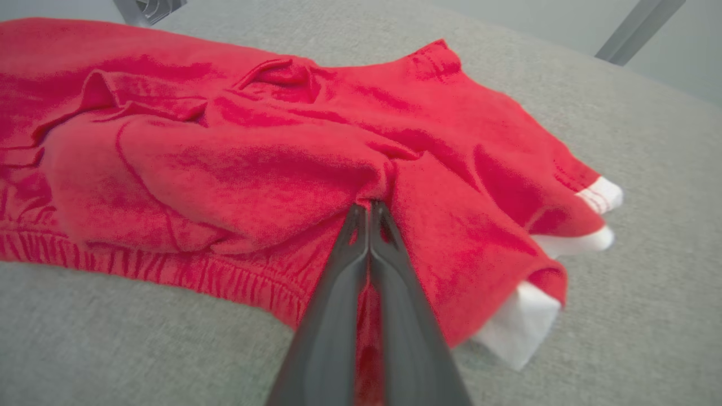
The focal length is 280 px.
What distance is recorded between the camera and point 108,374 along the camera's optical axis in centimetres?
10.3

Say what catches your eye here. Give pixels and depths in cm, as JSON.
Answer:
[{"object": "gathered waistband", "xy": [168, 271], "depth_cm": 12.3}]

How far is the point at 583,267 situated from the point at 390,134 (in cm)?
12.1

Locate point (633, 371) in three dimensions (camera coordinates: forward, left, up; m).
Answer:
(0.115, -0.122, -0.079)

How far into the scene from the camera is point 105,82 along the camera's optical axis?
0.153m

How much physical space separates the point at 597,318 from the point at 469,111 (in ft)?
0.409

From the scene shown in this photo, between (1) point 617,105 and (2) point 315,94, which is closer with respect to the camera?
(2) point 315,94

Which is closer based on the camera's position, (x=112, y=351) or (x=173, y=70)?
(x=112, y=351)

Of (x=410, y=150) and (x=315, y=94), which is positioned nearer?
(x=410, y=150)

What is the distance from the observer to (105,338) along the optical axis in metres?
0.108

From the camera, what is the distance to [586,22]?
0.478 metres

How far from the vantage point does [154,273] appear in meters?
0.122

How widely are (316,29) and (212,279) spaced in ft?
0.707

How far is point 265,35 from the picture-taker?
22.1 centimetres

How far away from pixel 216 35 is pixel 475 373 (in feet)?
0.911

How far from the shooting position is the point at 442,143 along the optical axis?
0.137 m

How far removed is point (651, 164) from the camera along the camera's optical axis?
186 millimetres

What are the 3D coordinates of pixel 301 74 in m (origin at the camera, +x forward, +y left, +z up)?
(0.178, 0.038, 0.079)
